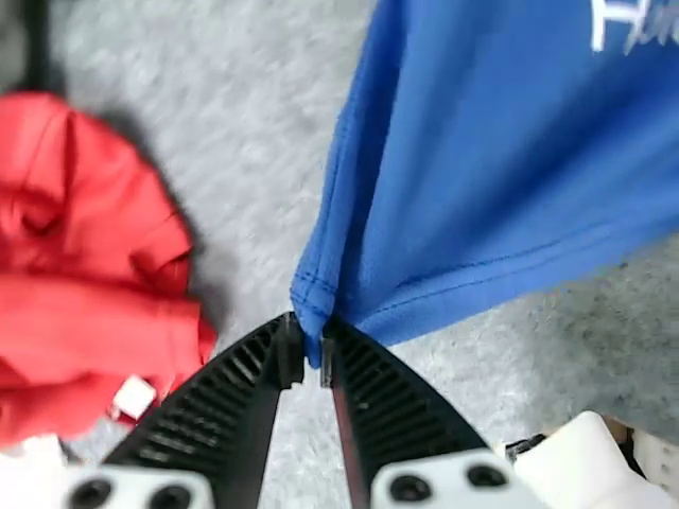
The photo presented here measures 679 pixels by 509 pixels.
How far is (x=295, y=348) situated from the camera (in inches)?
4.79

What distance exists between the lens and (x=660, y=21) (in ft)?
0.516

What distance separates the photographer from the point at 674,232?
17.6 centimetres

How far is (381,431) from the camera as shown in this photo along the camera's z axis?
0.291ft

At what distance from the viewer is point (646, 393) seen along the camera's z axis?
19.6 cm

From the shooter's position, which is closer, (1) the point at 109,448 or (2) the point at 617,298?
(2) the point at 617,298

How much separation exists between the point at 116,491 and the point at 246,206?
165 millimetres

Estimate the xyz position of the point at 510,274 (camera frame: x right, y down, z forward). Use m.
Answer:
(0.069, 0.010, 0.180)

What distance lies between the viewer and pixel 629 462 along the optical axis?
188 millimetres

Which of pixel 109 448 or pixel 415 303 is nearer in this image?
pixel 415 303

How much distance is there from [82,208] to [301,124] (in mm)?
112

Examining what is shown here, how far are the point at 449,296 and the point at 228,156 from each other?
11.7 centimetres

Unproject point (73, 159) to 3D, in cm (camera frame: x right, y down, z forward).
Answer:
(-11.5, -4.0, 22.0)

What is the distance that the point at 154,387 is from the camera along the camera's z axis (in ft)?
0.806

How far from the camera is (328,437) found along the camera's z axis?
247 mm

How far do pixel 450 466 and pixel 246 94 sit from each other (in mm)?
179

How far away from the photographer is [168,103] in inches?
8.78

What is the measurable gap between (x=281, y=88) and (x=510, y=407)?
0.562 feet

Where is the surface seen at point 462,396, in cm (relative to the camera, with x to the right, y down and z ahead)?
(6.1, 6.6, 21.6)
